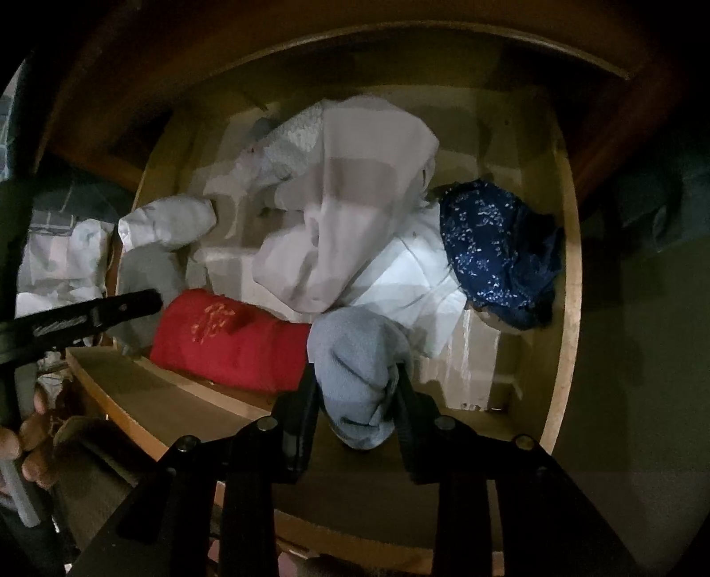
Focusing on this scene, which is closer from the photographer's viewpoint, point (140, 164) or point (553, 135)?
point (553, 135)

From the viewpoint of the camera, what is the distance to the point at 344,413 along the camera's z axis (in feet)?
0.34

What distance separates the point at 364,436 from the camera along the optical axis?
0.11 meters

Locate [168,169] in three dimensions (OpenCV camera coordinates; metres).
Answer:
(-0.212, -0.151, 0.228)

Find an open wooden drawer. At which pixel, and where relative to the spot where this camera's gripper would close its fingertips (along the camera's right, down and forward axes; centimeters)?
(569, 266), offset (10.6, -5.4, -2.6)

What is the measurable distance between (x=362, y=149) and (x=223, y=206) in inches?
7.66

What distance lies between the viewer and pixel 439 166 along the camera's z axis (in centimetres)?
18.9

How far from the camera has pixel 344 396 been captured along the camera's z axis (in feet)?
0.34

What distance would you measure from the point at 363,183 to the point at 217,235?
0.20 meters

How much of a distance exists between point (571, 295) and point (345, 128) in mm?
137

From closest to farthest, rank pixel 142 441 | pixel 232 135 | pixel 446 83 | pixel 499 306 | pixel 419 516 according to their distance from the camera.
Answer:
pixel 419 516
pixel 142 441
pixel 499 306
pixel 446 83
pixel 232 135

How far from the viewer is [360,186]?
115 mm

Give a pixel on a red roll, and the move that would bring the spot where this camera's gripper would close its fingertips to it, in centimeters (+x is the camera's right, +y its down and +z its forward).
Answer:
(230, 337), offset (-8.3, -1.3, 3.7)

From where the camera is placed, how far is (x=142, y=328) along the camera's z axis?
0.17 m

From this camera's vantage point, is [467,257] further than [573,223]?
Yes

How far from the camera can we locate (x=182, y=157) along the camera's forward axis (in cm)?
24.2

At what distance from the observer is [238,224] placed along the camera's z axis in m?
0.24

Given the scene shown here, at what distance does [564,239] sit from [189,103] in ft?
1.21

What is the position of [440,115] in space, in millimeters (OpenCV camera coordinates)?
(76, -164, 188)

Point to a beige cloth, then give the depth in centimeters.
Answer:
(346, 213), 11.7 centimeters
